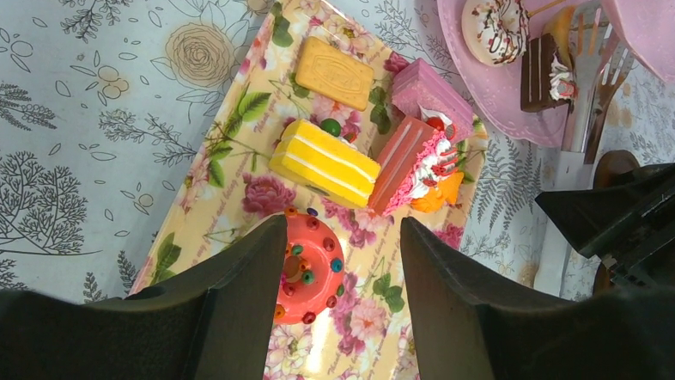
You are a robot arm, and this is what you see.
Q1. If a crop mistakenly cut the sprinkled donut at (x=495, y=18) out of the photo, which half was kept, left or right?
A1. Left

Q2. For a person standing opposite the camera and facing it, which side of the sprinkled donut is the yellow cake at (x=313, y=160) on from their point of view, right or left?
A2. Right

